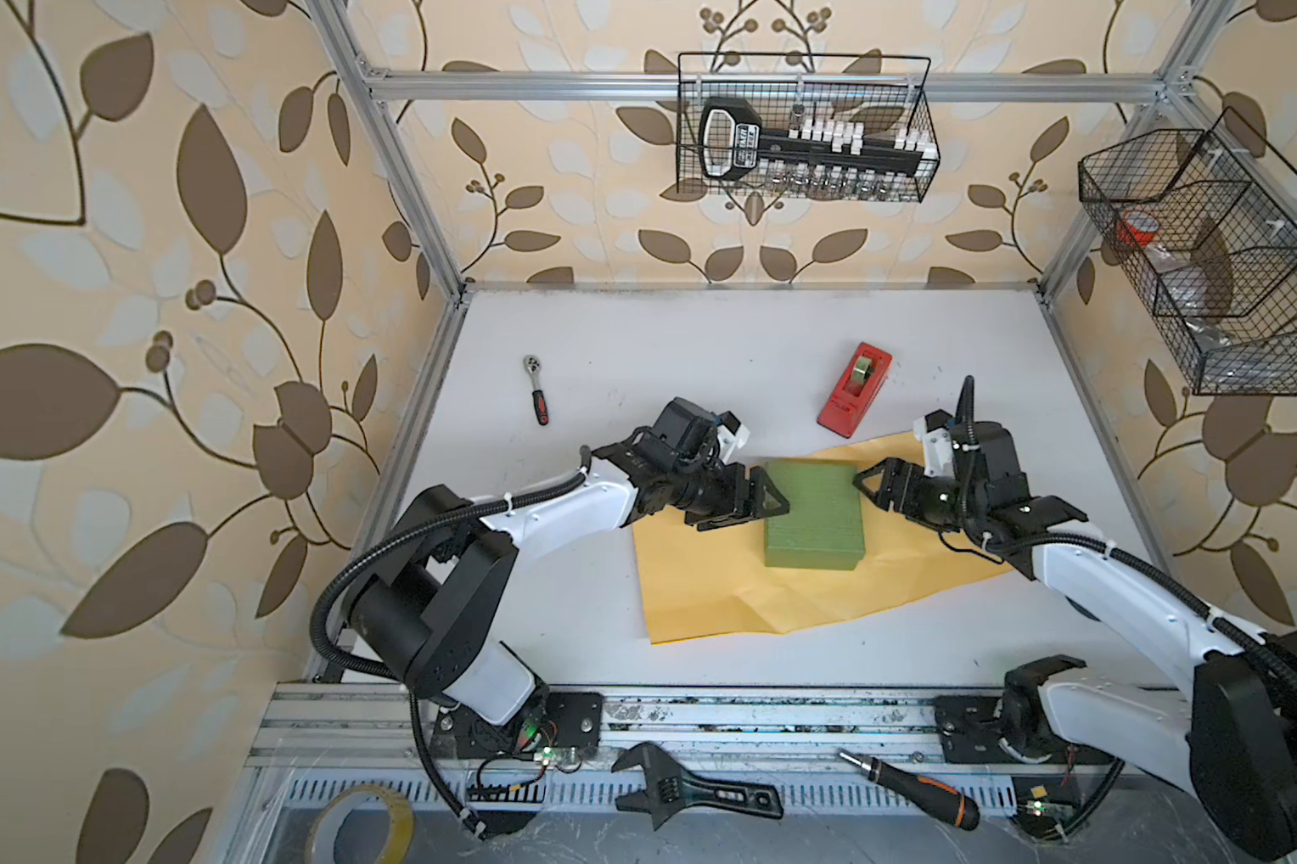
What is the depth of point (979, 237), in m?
1.17
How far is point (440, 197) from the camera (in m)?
1.11
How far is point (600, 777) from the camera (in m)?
0.72
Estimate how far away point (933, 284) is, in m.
1.26
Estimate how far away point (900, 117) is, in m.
0.97
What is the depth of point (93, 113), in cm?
55.2
